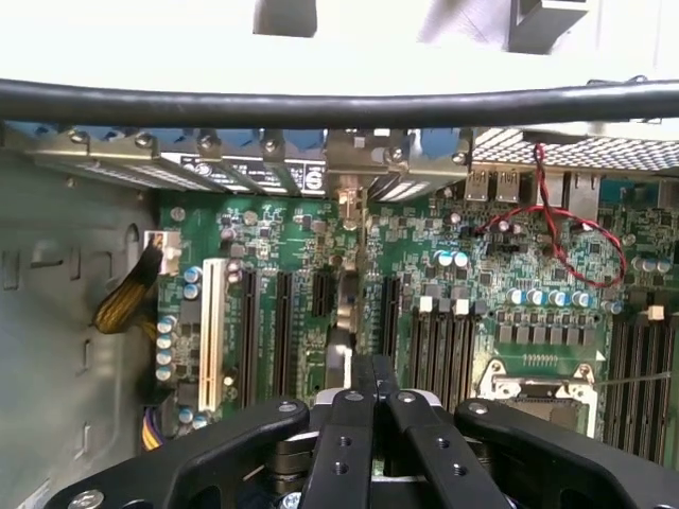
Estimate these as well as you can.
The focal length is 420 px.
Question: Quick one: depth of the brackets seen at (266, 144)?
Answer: About 5.2in from the camera.

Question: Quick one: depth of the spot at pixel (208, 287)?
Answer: About 9.1in from the camera.

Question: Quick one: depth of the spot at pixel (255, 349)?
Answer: About 9.6in from the camera.

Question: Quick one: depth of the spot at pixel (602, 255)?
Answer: About 9.9in from the camera.

